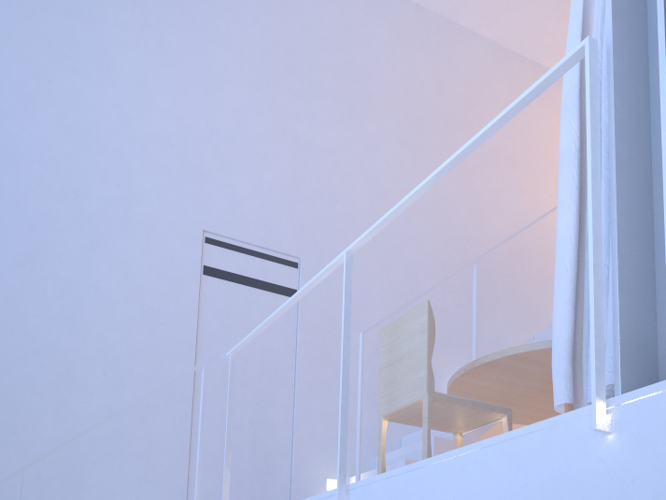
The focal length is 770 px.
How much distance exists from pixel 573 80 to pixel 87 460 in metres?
1.68

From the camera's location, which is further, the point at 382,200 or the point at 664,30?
the point at 382,200

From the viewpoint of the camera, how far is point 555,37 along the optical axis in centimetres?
391

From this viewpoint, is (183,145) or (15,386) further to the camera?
(183,145)

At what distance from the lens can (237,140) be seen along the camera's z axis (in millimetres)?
3042

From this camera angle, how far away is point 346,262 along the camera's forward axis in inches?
66.1

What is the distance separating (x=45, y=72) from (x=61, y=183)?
1.20ft

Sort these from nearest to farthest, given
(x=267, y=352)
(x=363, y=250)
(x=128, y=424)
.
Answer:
(x=128, y=424)
(x=267, y=352)
(x=363, y=250)

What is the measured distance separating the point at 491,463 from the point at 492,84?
2927mm

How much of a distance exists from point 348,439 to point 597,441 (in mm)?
1872

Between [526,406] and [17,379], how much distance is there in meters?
1.48

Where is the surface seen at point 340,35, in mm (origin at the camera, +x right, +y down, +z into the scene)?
(27, -782, 3487)

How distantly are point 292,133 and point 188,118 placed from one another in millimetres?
407

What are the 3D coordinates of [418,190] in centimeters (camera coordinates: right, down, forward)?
(15, -10, 149)

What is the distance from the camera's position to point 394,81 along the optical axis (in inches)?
139

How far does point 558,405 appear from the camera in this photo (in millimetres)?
1199

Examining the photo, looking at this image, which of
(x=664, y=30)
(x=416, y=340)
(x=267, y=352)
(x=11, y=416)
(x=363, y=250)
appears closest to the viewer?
(x=664, y=30)

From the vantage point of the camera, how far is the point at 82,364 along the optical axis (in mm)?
2410

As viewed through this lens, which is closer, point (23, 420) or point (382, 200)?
point (23, 420)

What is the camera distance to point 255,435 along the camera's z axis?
259 cm

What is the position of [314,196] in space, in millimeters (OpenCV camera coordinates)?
(-71, -178, 3113)

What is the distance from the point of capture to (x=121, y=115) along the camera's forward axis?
9.35 ft

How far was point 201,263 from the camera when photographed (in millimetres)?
2777
